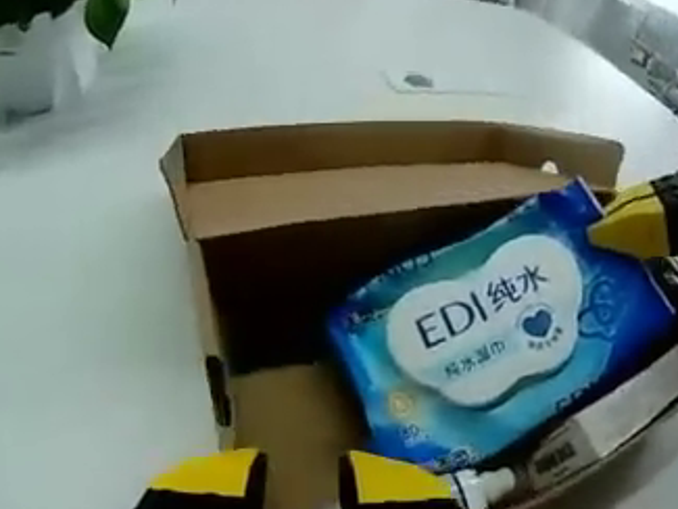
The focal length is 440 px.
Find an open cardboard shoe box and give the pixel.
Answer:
(303, 182)

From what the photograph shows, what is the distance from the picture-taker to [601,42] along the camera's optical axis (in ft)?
11.492

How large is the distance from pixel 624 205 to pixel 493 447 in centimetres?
14.4

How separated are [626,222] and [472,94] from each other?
41.5 cm

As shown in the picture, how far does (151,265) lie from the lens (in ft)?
0.953

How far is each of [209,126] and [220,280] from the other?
26.5cm

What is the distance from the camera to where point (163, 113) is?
0.430 metres

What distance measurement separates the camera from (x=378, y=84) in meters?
0.531

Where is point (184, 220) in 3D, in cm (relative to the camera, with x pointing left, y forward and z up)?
(7.1, 19.4, 1.6)

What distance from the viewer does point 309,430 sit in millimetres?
223

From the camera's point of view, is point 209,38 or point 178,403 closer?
point 178,403

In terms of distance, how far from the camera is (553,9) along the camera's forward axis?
2892mm

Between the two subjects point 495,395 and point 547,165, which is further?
point 547,165

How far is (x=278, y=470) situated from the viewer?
0.206 m

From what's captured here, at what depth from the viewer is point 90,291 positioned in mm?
268

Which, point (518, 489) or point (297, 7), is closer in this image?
point (518, 489)

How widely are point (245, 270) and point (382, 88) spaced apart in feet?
1.283

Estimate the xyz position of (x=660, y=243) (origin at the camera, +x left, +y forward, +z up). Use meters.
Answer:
(-0.161, 0.177, 0.005)
